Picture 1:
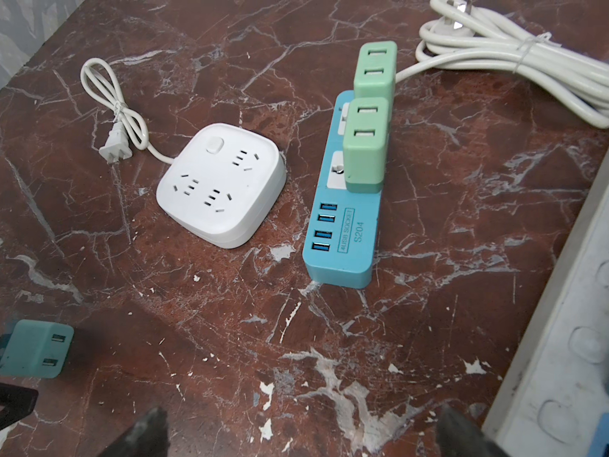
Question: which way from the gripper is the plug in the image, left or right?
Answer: left

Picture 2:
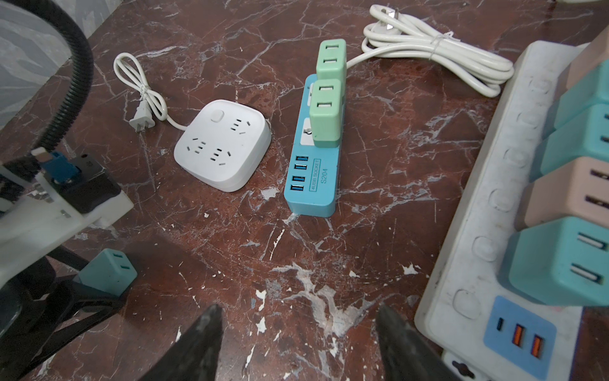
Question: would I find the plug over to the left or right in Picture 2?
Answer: left

